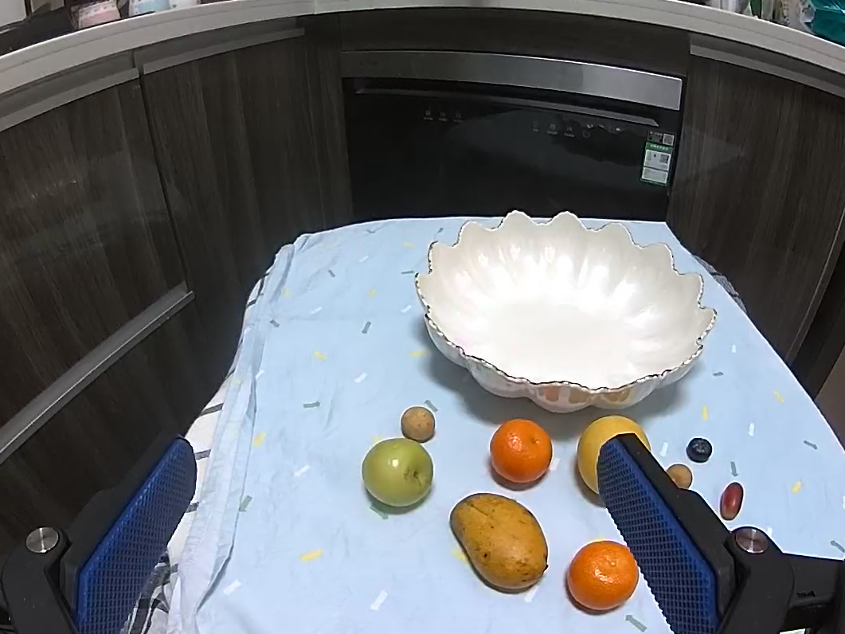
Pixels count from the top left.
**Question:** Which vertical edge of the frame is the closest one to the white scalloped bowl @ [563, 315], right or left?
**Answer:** right

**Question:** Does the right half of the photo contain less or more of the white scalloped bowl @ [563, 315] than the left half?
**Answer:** more

